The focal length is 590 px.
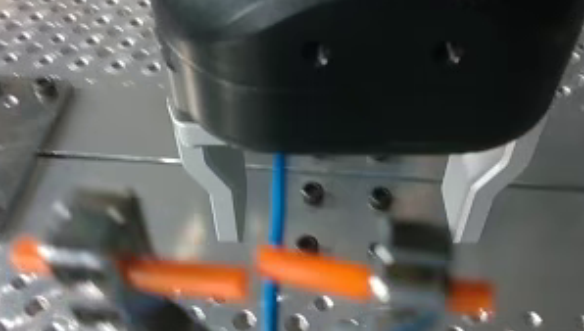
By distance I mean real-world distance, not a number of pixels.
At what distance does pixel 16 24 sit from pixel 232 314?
0.235 meters

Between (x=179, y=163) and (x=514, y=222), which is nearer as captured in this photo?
(x=514, y=222)

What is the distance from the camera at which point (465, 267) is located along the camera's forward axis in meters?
0.242

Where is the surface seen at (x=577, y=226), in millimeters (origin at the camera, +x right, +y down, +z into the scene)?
(124, 26, 257)

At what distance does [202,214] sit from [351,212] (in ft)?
0.214

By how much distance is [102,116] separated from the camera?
0.303m

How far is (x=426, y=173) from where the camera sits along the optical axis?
27.8 cm

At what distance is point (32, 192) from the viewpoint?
26.9cm

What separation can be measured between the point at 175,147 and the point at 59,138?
56 millimetres

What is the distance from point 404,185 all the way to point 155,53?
160mm

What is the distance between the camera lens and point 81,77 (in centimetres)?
32.4

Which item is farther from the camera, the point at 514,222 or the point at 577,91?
the point at 577,91

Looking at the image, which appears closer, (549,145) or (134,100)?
(549,145)

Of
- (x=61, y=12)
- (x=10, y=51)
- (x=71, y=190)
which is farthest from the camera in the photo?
(x=61, y=12)

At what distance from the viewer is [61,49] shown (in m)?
0.341

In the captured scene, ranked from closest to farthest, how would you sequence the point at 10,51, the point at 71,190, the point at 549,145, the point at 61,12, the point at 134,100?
1. the point at 71,190
2. the point at 549,145
3. the point at 134,100
4. the point at 10,51
5. the point at 61,12

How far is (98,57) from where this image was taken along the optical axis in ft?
1.100

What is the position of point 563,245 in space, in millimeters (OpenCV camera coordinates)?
(115, 34, 249)

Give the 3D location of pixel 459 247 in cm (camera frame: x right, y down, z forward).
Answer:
(7.0, 3.5, 24.7)

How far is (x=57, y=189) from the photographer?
0.886ft

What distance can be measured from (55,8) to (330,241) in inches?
9.30

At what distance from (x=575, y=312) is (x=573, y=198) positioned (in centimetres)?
6.0

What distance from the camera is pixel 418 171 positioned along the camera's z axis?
27.8cm
